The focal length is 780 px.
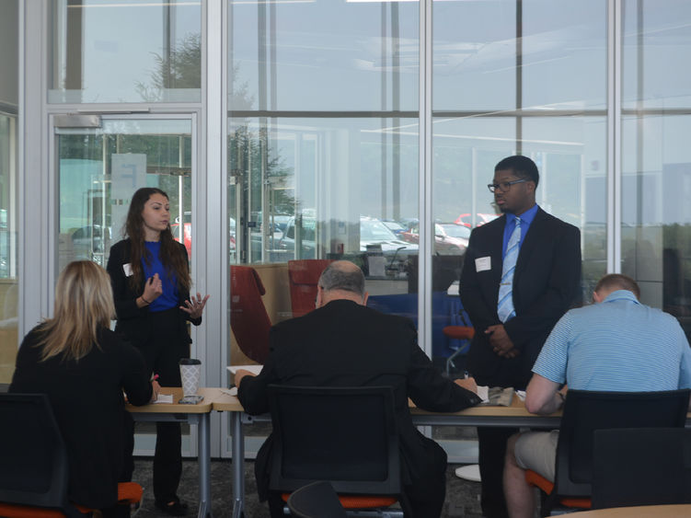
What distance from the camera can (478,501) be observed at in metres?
4.51

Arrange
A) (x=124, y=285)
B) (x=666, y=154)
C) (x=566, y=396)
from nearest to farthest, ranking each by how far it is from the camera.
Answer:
1. (x=566, y=396)
2. (x=124, y=285)
3. (x=666, y=154)

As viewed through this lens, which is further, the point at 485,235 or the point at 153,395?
the point at 485,235

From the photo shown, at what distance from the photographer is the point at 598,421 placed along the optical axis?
2816mm

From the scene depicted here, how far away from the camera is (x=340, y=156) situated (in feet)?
17.7

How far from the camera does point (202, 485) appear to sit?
3490 mm

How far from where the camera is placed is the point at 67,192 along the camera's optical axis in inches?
221

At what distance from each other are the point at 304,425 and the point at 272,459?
9.6 inches

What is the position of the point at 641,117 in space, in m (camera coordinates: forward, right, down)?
(5.32, 2.01, -0.96)

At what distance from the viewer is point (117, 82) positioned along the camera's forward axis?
18.2ft

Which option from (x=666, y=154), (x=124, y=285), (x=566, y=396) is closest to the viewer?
(x=566, y=396)

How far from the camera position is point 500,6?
5.39 m

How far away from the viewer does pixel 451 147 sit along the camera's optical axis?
5395 millimetres

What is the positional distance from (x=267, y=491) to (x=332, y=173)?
282 cm

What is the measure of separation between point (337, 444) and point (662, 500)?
3.65 feet

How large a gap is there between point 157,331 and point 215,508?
3.44 ft

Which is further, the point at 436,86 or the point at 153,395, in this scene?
the point at 436,86

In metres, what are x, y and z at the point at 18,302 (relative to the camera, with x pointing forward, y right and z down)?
(5.65, -2.36, 0.31)

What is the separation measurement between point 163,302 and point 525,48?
9.76 feet

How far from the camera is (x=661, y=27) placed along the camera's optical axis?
5.33m

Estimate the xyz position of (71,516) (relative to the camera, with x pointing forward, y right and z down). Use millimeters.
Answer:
(2824, -988, 928)

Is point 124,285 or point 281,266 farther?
point 281,266

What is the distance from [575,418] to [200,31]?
3.91 m
